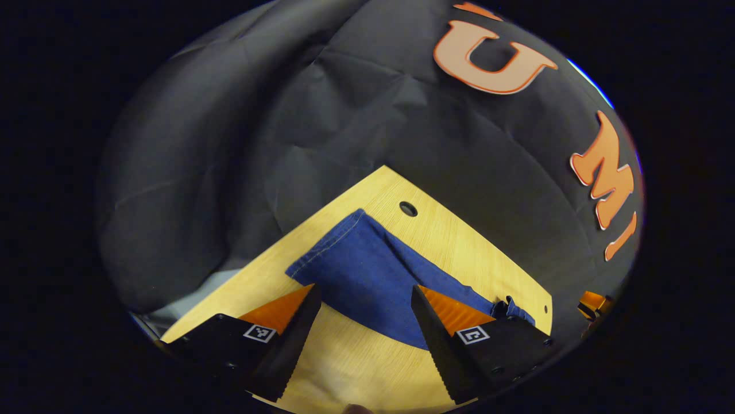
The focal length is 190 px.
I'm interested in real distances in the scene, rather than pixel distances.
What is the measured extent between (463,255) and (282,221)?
667mm

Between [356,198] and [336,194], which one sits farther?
[336,194]

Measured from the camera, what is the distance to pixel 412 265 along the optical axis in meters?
0.330

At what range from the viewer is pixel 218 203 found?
0.481m

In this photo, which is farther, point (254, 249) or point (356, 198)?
point (254, 249)

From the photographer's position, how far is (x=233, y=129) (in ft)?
1.204

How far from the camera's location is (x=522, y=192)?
0.383m

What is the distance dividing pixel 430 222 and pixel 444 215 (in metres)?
0.095

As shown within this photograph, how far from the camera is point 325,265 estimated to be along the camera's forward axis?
26.1 cm

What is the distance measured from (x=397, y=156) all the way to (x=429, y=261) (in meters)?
0.364

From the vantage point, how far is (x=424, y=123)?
437 millimetres

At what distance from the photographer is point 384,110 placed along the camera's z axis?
0.453 meters

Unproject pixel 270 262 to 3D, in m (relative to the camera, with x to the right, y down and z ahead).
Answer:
(-0.140, 0.081, 0.228)

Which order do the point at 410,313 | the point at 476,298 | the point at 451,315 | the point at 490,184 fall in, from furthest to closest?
the point at 490,184 > the point at 476,298 > the point at 410,313 > the point at 451,315

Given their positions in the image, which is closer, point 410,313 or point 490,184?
point 410,313

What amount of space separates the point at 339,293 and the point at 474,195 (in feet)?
1.568

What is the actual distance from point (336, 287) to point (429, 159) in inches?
17.82

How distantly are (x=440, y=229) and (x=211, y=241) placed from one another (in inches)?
32.13

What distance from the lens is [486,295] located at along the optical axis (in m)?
0.355

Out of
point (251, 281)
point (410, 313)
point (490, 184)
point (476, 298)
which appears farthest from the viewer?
point (490, 184)

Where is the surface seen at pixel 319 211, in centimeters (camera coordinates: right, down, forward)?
(-9.0, -0.1, 33.7)

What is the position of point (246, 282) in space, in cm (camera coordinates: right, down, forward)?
(-16.2, 10.5, 19.0)

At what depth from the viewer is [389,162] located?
56.5 centimetres
